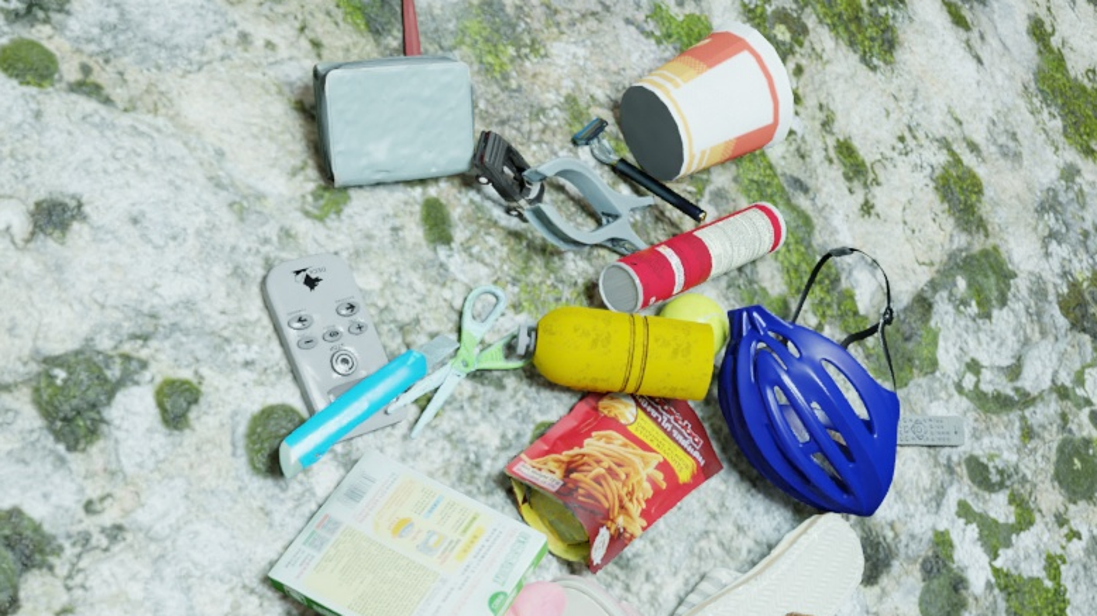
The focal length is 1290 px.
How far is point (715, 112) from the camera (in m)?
1.16
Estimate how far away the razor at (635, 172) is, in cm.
120.5
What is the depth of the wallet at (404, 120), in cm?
107.5
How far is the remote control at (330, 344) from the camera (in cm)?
103.7
